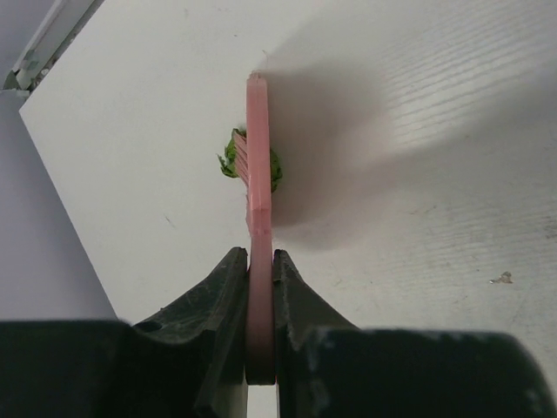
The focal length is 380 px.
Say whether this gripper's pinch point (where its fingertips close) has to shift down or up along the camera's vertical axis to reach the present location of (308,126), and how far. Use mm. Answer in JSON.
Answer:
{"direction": "up", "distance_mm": 71}

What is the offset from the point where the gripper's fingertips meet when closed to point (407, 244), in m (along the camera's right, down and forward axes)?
(0.084, 0.002, 0.078)

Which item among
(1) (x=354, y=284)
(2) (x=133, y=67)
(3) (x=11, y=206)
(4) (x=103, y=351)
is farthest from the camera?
(3) (x=11, y=206)

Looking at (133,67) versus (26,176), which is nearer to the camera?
(133,67)

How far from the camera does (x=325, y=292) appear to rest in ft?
0.901

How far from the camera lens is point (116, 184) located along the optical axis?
0.384 metres

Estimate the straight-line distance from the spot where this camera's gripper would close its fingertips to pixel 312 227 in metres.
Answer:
0.118

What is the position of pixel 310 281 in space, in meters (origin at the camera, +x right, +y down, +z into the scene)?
(0.024, 0.054, 0.280)

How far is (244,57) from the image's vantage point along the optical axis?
24.9cm

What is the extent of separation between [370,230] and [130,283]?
1.033 feet

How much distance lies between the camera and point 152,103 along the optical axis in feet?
1.030

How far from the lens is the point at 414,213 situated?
219 millimetres

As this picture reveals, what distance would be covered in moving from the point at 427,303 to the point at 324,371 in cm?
22.5

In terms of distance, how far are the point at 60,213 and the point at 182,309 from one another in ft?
1.601

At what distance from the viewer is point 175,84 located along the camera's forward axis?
292mm

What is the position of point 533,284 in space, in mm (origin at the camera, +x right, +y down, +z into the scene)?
(132, 39, 194)

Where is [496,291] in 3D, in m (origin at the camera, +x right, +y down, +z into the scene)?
(0.120, 0.045, 0.206)

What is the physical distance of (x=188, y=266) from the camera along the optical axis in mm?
361

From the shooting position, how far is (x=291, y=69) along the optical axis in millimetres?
233

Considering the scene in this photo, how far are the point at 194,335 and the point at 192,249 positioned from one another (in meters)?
0.294

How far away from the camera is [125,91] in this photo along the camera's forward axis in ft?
1.075

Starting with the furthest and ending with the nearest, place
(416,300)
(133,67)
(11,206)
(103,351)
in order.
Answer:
(11,206) > (133,67) > (416,300) > (103,351)

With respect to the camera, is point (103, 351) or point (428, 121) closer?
point (103, 351)

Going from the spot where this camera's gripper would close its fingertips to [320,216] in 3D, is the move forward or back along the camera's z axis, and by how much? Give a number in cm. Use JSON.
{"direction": "forward", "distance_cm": 10.7}

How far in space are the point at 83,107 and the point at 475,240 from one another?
0.365m

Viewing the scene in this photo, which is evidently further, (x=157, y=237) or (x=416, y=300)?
(x=157, y=237)

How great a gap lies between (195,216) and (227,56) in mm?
138
